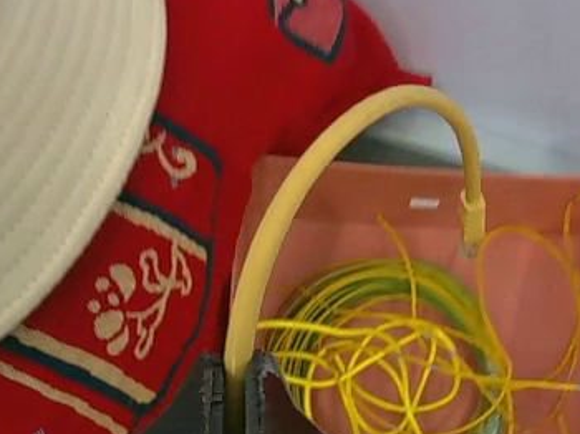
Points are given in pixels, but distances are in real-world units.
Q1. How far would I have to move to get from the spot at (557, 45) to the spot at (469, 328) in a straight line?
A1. 14.7 cm

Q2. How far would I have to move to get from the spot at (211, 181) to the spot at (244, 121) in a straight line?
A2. 3.1 cm

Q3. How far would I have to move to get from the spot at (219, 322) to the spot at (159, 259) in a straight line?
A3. 6.0 cm

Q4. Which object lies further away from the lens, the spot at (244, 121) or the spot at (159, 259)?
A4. the spot at (244, 121)

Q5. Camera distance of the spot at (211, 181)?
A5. 25.3 cm

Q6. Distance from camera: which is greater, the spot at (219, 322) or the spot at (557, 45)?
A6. the spot at (557, 45)

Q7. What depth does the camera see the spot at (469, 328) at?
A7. 33.2 cm

